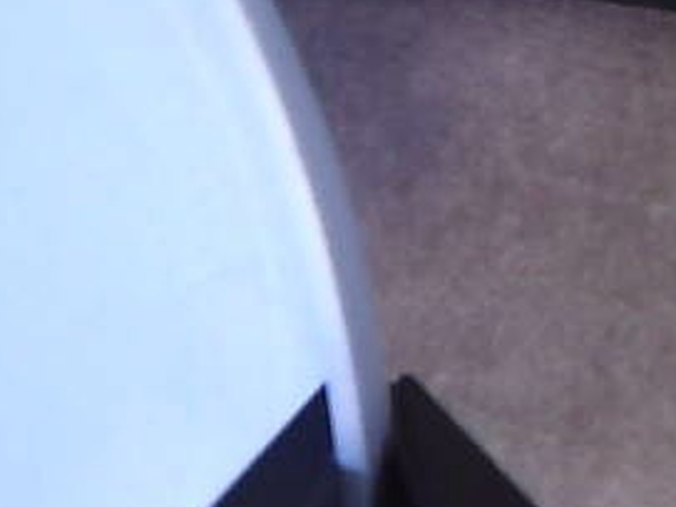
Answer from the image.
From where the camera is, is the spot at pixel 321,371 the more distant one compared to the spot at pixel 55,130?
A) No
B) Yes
A)

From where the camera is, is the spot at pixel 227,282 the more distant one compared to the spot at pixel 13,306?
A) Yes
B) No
B)

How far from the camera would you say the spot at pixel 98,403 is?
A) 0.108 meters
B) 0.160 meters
B)

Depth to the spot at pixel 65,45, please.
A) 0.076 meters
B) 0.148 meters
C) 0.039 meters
B)

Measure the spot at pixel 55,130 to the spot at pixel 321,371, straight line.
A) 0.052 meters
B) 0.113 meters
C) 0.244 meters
A)

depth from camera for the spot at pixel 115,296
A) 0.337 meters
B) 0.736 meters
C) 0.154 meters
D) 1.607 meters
C)

